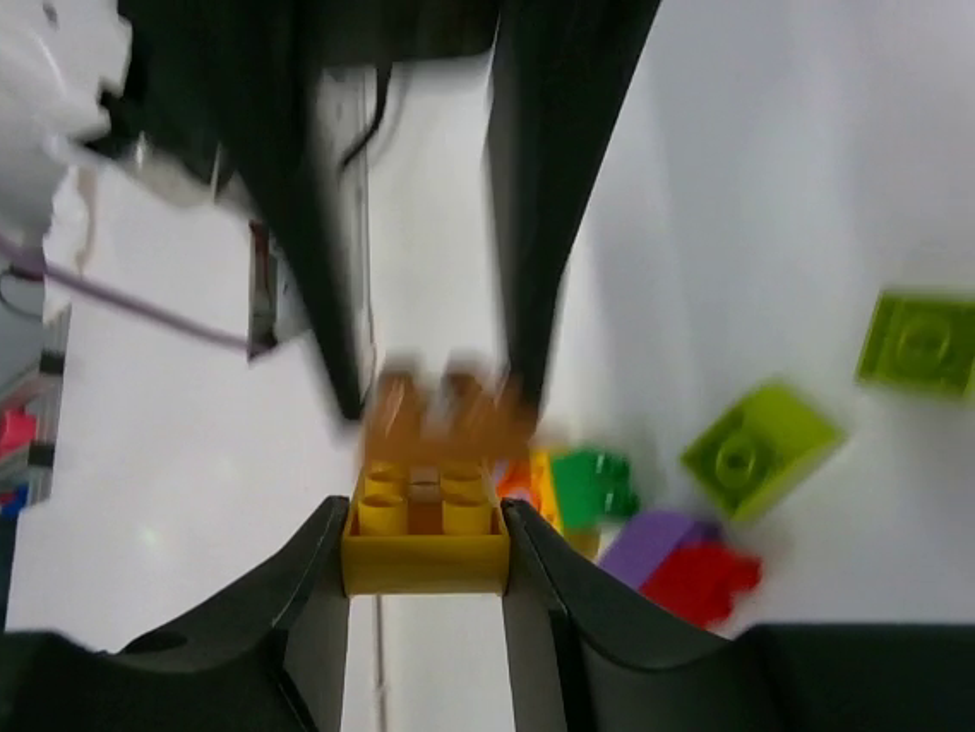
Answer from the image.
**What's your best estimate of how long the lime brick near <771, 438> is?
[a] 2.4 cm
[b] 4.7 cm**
[b] 4.7 cm

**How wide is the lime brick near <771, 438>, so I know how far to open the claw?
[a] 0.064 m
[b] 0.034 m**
[b] 0.034 m

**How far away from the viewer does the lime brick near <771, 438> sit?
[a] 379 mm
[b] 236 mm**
[b] 236 mm

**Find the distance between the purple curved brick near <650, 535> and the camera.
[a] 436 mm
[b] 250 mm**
[b] 250 mm

